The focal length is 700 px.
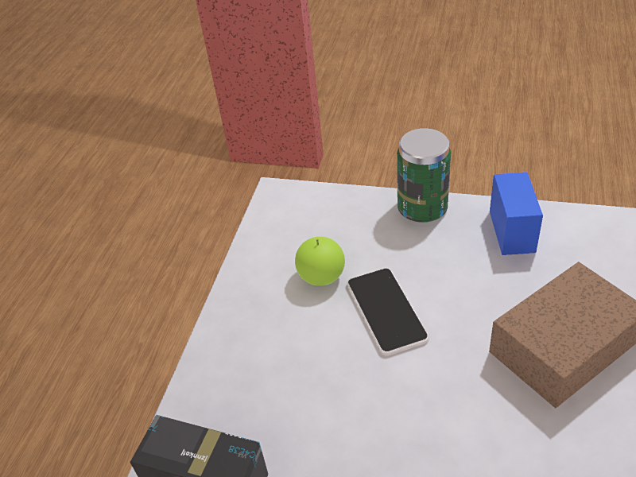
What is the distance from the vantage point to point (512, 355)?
85.9 centimetres

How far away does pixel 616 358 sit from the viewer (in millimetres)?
875

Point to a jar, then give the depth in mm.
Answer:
(423, 175), 1013 mm

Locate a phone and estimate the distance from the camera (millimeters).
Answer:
(387, 312), 953 millimeters

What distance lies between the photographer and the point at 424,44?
2.77m

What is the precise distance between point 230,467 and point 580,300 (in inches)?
18.40

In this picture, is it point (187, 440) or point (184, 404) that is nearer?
point (187, 440)

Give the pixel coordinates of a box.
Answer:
(515, 213)

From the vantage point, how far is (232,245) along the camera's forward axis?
1.08m

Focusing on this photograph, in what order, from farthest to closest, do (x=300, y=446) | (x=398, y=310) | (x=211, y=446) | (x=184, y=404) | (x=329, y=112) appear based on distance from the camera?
(x=329, y=112) → (x=398, y=310) → (x=184, y=404) → (x=300, y=446) → (x=211, y=446)

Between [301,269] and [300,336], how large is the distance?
0.10 metres

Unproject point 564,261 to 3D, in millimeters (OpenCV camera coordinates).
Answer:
(353, 34, 1002)

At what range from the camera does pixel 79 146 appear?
8.093ft

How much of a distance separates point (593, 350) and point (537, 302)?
3.58 inches

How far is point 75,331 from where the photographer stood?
1856 millimetres

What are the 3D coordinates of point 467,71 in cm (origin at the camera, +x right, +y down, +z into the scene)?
(55.6, -62.1, 260.2)

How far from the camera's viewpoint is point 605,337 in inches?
32.55

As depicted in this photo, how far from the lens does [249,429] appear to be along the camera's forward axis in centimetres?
85.1

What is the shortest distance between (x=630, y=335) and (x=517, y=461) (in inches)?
8.45

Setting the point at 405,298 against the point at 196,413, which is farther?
the point at 405,298
